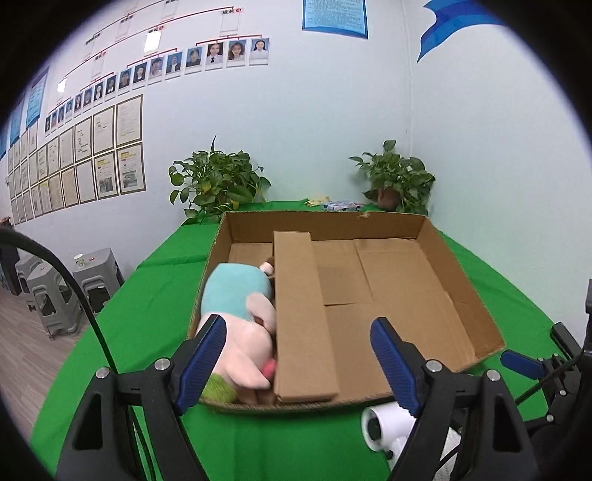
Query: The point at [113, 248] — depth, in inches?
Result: Approximately 50.7 inches.
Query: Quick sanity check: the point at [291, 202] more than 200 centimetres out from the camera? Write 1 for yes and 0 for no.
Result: 0
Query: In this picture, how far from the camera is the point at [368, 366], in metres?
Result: That's 0.286 metres.
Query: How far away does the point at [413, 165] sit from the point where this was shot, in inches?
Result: 40.6 inches or so.
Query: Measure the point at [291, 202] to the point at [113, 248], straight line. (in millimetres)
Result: Estimated: 1376 millimetres.
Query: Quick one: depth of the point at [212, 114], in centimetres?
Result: It's roughly 102.2 centimetres from the lens.
